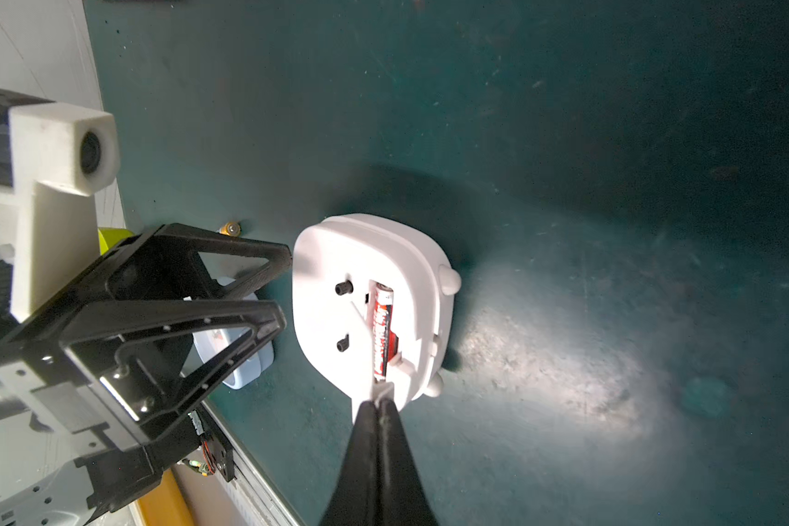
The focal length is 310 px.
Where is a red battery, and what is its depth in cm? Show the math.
Position in the image: (382, 309)
Edges: (382, 285), (386, 367)
Apparent span = sqrt((386 - 382)**2 + (367 - 285)**2) = 82 px
True span ~ 3.9 cm
Depth = focal length * true span / apparent span = 310 * 3.9 / 82 = 14.7 cm
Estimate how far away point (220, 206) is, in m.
0.316
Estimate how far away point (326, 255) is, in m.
0.163
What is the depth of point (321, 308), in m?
0.170
